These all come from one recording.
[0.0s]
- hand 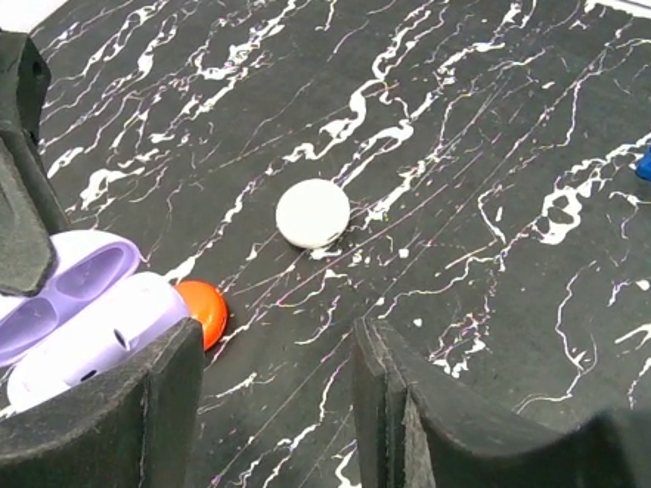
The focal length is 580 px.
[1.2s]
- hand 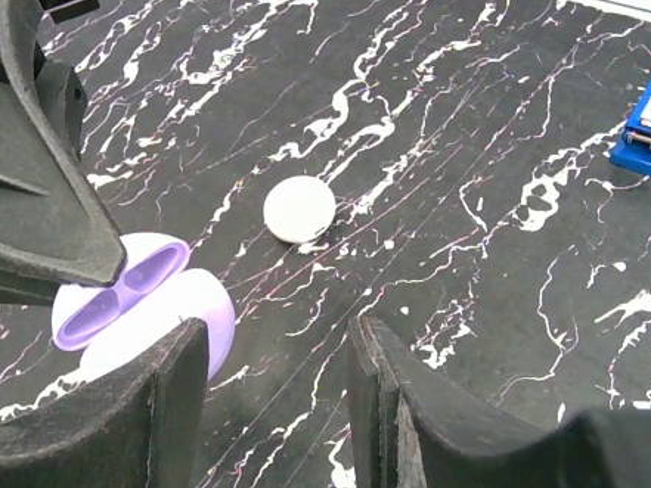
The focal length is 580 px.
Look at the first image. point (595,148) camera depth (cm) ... 38.0
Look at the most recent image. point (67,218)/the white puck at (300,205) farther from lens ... white puck at (300,205)
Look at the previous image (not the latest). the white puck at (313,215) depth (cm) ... 38.6
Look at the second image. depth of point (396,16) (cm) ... 50.1
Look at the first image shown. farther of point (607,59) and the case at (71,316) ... point (607,59)
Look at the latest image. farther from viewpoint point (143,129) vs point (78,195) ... point (143,129)
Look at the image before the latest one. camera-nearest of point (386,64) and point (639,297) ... point (639,297)
